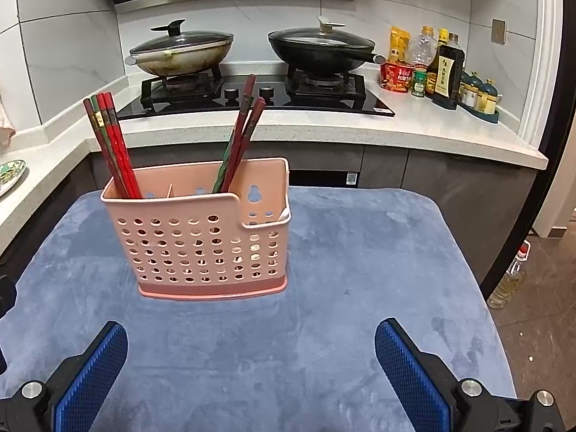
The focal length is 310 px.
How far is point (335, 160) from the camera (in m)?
0.69
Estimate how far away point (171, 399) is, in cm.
26.8
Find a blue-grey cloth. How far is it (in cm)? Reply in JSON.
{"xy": [253, 423], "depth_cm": 25.0}
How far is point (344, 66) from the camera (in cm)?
73.1
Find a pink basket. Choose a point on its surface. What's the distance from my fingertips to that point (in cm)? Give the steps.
Where the fingertips would meet: pixel (254, 323), depth ≈ 12.9 cm
Pink basket: pixel (190, 244), depth ≈ 30.5 cm
Ahead = object depth − fingertip depth = 30.5 − 12.9 = 17.6 cm
Right of the fingertips ≈ -6.3 cm
Down from the fingertips ≈ -3.1 cm
Total distance = √(ahead² + right² + down²) = √(17.6² + (-6.3)² + (-3.1)²) = 18.9 cm
